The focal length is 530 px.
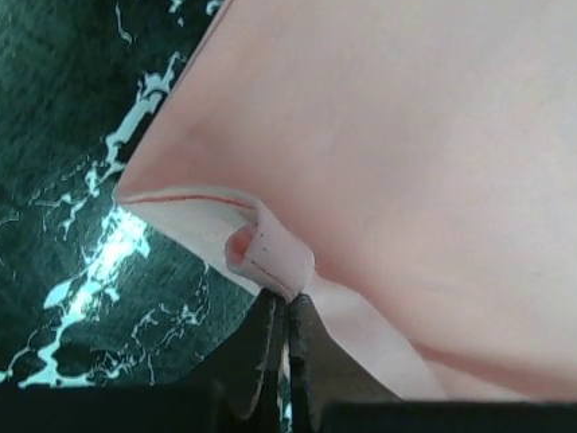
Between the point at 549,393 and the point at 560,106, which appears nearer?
the point at 560,106

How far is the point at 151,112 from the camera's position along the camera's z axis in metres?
0.21

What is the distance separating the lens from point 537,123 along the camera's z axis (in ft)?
0.91

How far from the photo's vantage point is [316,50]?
0.22 m

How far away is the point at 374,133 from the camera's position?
247 millimetres

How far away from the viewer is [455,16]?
239 mm

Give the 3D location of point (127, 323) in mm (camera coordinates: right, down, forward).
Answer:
(-75, 50, 244)

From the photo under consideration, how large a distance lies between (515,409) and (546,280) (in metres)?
0.33

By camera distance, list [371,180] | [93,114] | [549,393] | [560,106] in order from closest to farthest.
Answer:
[93,114], [371,180], [560,106], [549,393]

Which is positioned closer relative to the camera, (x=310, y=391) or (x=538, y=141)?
(x=310, y=391)

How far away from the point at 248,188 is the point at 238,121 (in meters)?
0.03

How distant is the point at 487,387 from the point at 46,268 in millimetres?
279

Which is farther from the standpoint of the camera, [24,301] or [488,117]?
[488,117]

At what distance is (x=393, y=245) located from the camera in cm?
27.4

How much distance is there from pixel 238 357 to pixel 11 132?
154 millimetres

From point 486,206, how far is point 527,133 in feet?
0.14

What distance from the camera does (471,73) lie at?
252 millimetres

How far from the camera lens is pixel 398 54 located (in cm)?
23.7

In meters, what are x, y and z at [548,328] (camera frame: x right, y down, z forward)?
(0.172, 0.075, 0.341)

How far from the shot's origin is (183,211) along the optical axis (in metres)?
0.21

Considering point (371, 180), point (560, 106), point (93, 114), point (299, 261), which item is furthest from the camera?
point (560, 106)

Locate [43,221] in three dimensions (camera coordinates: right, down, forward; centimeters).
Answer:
(-10.0, 0.2, 21.5)

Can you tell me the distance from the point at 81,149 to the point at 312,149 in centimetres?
9.8
